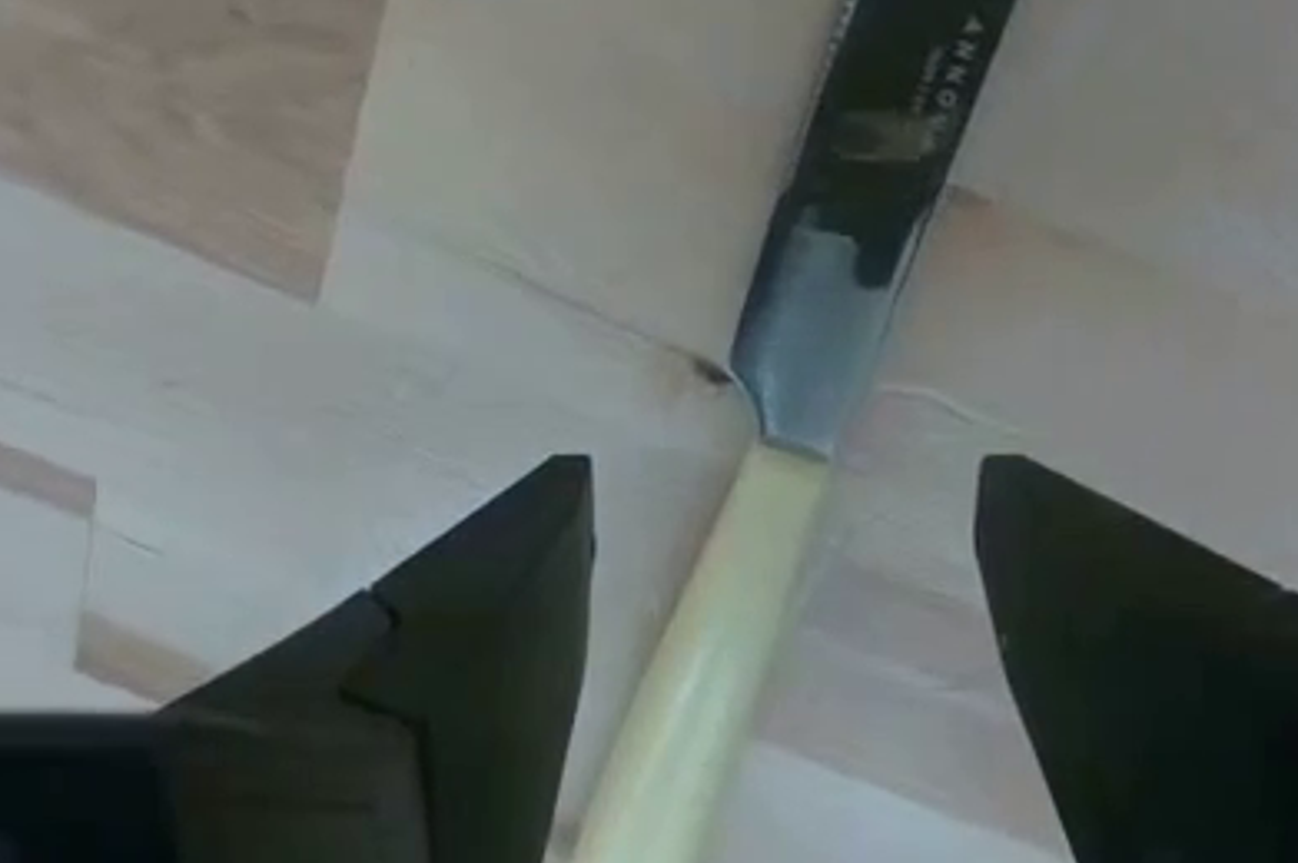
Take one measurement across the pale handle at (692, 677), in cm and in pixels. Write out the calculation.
True span ≈ 1.6 cm
Opposite edges: (650, 662), (756, 701)
Span in pixels = sqrt((756 - 650)^2 + (701 - 662)^2) = 113 px
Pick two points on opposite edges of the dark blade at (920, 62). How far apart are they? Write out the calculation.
True span ≈ 1.6 cm
Opposite edges: (837, 29), (979, 85)
Span in pixels = sqrt((979 - 837)^2 + (85 - 29)^2) = 153 px
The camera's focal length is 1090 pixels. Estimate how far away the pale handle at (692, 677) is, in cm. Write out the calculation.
Distance = focal length * true span / span in pixels = 1090 * 1.6 / 113 = 15.4 cm
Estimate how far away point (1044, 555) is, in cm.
9.0
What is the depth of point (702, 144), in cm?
12.0
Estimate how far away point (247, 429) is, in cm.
15.1
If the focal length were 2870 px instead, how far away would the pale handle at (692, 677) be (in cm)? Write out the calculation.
Distance = focal length * true span / span in pixels = 2870 * 1.6 / 113 = 40.6 cm
